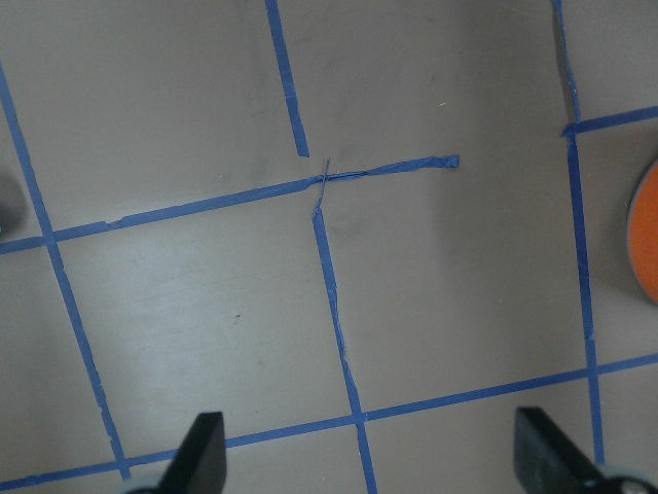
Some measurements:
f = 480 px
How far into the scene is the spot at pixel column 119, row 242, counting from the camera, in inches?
roughly 17.2 in

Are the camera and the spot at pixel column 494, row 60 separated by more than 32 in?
no

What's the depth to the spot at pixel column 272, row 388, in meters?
roughly 0.468 m

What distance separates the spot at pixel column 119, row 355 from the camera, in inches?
roughly 18.0 in

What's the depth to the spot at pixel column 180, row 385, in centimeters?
roughly 46.6 cm

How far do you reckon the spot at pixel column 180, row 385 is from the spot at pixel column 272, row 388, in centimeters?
roughly 9.0 cm

